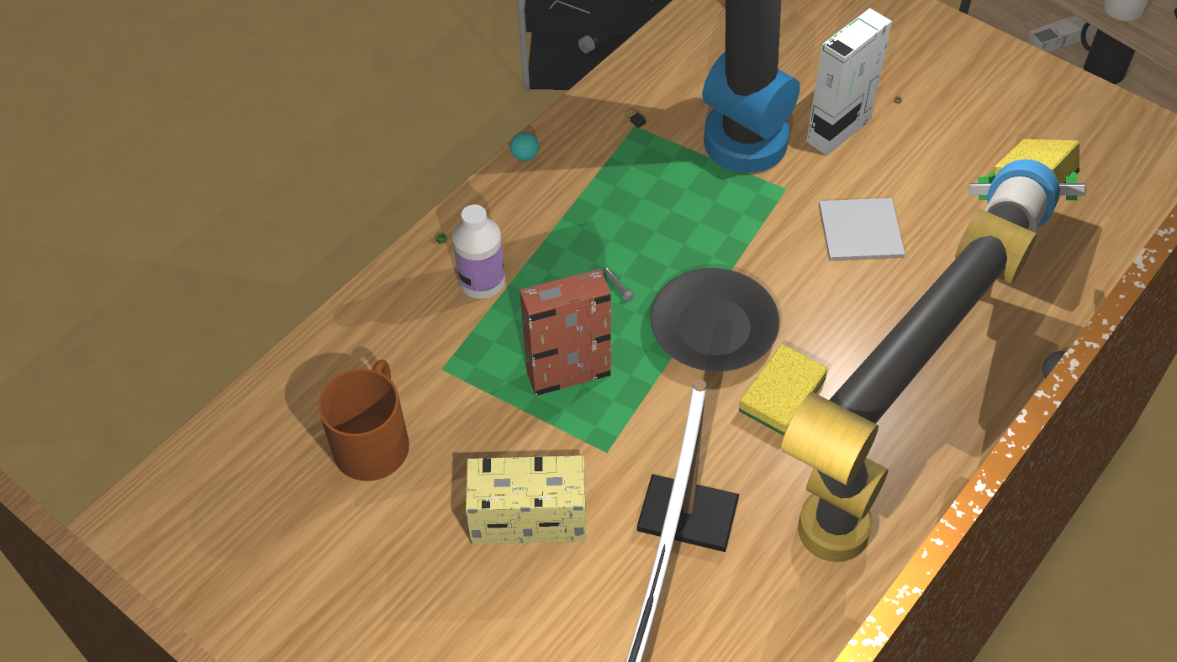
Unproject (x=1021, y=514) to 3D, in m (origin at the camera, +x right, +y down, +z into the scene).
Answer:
(0.422, 0.179, 1.341)

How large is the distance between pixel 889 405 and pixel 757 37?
60.1cm

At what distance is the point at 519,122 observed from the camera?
2861mm

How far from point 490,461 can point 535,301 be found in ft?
0.604

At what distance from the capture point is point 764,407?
5.285 feet

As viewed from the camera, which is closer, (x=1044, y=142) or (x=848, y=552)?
(x=848, y=552)

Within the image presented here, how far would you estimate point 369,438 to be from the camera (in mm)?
1518

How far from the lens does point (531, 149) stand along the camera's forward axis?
1854 mm

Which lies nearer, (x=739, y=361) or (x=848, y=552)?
(x=848, y=552)

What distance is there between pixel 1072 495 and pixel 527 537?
33.29 inches

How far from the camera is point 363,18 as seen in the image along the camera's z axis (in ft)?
10.031

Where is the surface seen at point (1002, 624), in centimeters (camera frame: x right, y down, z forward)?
(65.9, 46.7, 219.2)

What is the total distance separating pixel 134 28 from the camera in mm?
3049

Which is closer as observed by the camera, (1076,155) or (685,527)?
(685,527)

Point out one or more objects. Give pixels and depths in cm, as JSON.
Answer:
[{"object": "box", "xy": [847, 81], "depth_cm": 178.2}, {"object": "tile", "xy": [861, 228], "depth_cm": 179.4}]

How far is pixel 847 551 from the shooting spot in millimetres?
1498

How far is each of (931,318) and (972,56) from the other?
0.793 meters

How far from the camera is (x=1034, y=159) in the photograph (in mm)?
1660
